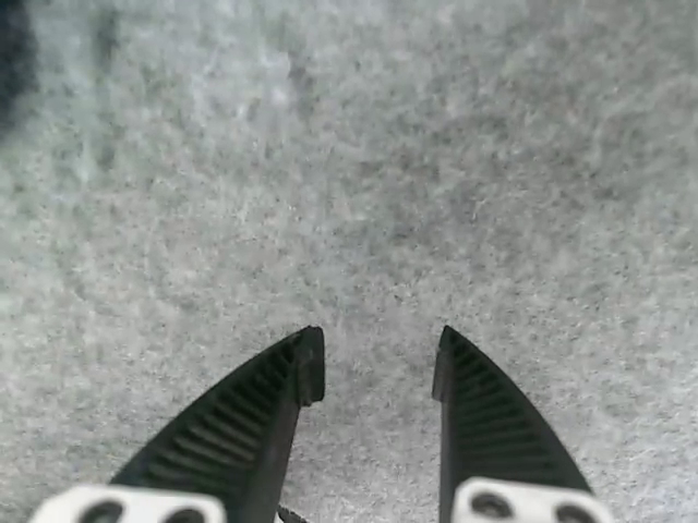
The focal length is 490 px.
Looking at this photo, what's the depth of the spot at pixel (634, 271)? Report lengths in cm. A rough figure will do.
15
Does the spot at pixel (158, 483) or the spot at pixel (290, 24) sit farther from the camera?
spot at pixel (290, 24)
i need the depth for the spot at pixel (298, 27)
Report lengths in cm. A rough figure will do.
12
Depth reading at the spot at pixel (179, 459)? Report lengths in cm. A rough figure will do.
8
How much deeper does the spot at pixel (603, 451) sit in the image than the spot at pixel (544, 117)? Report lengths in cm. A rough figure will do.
5
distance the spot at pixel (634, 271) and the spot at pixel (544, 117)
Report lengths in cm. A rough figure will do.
6
